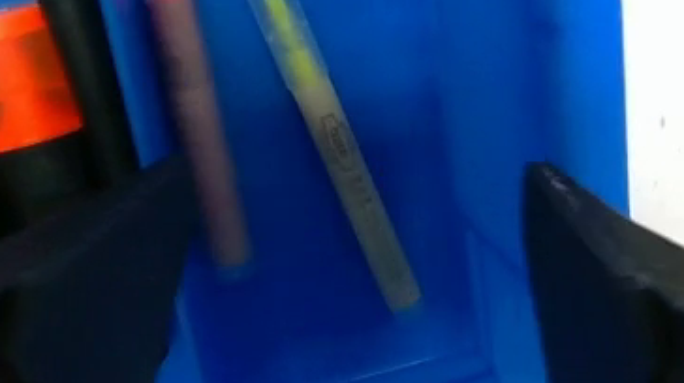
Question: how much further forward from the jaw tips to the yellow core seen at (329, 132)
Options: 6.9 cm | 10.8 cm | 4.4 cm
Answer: 4.4 cm

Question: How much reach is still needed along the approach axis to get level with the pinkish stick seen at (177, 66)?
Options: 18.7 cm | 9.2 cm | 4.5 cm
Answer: 4.5 cm

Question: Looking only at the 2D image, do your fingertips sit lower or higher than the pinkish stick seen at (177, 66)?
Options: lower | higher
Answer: lower

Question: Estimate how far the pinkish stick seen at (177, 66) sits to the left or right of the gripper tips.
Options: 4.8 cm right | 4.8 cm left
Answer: 4.8 cm left

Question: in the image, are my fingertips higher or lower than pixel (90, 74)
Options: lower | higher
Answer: lower

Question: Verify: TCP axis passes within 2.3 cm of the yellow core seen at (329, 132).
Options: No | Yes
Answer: No

